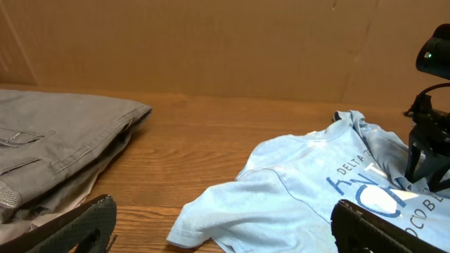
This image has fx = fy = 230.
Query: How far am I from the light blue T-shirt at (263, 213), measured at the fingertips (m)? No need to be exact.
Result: Roughly 0.21 m.
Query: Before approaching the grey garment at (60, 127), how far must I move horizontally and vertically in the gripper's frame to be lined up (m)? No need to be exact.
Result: You'd move 0.23 m to the left and 0.06 m down.
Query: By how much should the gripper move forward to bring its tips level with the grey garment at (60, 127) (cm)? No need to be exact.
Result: 20 cm or so.
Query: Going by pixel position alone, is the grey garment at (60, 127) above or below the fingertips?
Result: The grey garment at (60, 127) appears above the fingertips in the camera image.
